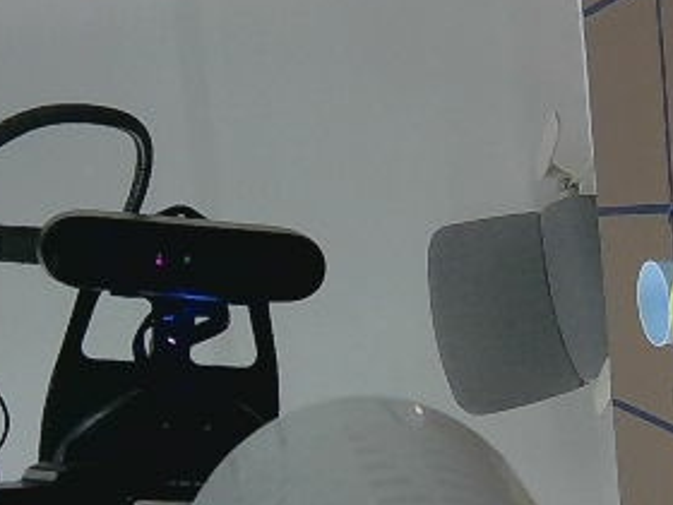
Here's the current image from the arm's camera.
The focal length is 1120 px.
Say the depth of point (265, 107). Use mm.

Point (265, 107) sits about 2268 mm away.

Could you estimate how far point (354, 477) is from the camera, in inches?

It's 6.5 in away.

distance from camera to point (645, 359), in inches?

Point (645, 359) sits about 49.3 in away.

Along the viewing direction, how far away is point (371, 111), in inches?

Estimated at 89.5 in.

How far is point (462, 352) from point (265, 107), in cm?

Somewhere around 63.1 cm.

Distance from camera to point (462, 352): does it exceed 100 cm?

Yes.

